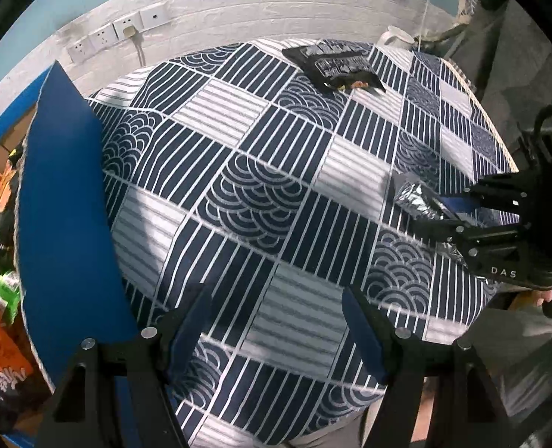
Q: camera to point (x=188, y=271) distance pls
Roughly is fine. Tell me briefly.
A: Somewhere near 15 centimeters.
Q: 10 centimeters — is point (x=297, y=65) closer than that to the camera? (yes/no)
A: no
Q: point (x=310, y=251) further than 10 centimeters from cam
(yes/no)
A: yes
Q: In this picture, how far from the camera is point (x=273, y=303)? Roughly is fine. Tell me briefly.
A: Close to 16 centimeters.
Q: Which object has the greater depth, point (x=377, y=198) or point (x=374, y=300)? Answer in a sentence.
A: Point (x=377, y=198) sits farther back.
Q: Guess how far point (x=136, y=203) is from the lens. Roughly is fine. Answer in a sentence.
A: It's about 17 centimeters away.
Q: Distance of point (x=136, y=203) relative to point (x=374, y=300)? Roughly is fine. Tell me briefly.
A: Looks like 22 centimeters.
